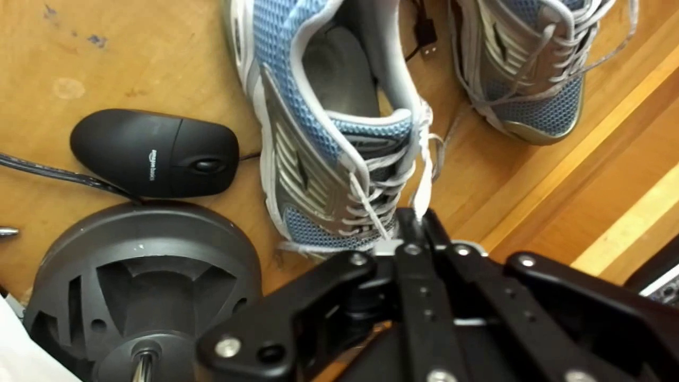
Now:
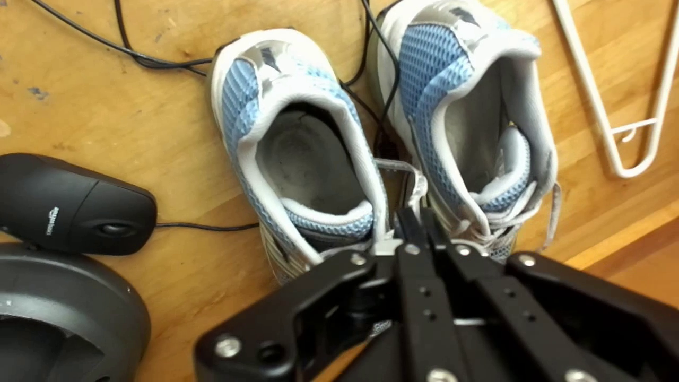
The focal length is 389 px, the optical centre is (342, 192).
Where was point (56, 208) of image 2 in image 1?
[154, 150]
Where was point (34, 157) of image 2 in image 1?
[114, 108]
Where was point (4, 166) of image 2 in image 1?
[92, 123]
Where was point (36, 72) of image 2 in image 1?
[90, 18]
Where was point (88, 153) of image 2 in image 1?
[158, 93]
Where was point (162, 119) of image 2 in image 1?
[215, 37]
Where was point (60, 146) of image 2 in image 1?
[132, 93]
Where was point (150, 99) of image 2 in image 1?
[199, 18]
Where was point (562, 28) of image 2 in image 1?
out of view
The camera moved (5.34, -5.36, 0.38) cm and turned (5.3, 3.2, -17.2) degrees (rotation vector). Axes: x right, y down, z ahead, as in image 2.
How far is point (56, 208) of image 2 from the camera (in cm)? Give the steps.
Match in image 1: (154, 150)
Lens distortion: small
Corrected for the turn = (154, 150) rotated by (-5.3, -3.2, 17.2) degrees = (145, 127)
Parallax in x = 145 − 56 = 89 px
Pixels from centre = 145 − 342 = -197 px
Depth = (focal length × move right − pixels from centre × move ahead) ÷ parallax = (389 × 5.34 − (-197) × 0.38) ÷ 89 = (2077.26 − (-74.86)) ÷ 89 = 2152.12 ÷ 89 = 24.2 cm
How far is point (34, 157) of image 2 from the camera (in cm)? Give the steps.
Match in image 1: (114, 108)
Lens distortion: small
Corrected for the turn = (114, 108) rotated by (-5.3, -3.2, 17.2) degrees = (121, 75)
Parallax in x = 121 − 34 = 87 px
Pixels from centre = 121 − 342 = -221 px
Depth = (focal length × move right − pixels from centre × move ahead) ÷ parallax = (389 × 5.34 − (-221) × 0.38) ÷ 87 = (2077.26 − (-83.98)) ÷ 87 = 2161.24 ÷ 87 = 24.8 cm
